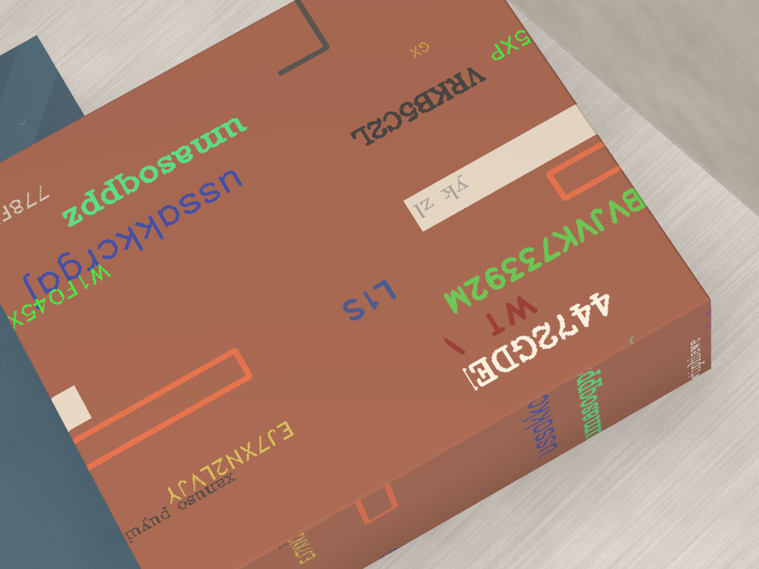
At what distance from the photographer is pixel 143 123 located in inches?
31.68

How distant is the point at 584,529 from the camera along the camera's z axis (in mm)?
795

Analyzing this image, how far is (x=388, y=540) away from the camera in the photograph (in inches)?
31.01

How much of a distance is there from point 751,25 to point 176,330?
1.233ft

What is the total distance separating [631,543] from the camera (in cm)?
79.1

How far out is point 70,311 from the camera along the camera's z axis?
781 mm

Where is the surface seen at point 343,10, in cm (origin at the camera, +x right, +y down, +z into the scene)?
(-1.2, -9.4, 81.2)

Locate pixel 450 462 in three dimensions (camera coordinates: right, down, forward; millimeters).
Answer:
(22, 57, 756)

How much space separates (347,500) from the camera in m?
0.743

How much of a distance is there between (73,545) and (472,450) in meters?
0.151

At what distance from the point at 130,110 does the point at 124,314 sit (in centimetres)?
7.5

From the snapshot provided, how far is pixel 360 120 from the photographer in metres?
0.794

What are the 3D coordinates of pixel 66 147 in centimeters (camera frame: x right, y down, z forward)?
(-10.6, -4.6, 80.5)

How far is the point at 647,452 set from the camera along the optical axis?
0.803 metres

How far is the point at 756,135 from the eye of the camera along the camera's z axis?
113.2cm

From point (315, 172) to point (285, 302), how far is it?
47 millimetres

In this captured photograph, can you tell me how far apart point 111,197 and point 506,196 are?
0.132 meters

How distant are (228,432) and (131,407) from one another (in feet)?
0.110
